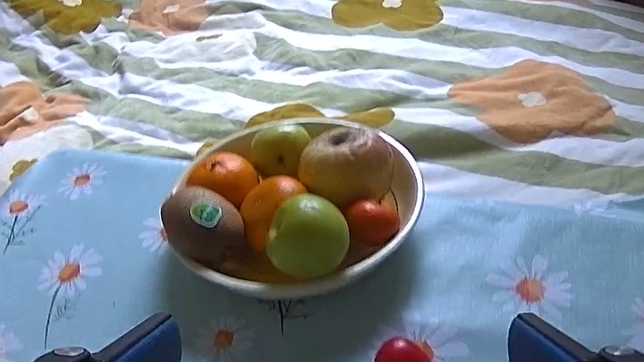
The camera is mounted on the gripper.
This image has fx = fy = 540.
### Going by the photo, to move the green apple at (306, 244) to where the kiwi is, would you go right or left?
left

### The russet apple at (347, 166) is the goal: which vertical direction on screen gets the kiwi there?
up

### From the viewpoint of the camera, is the russet apple at (347, 166) to the right or left of the kiwi?
right

### Which way does the green apple at (306, 244) have to go in the picture to reach the russet apple at (347, 166)? Up or down?
up

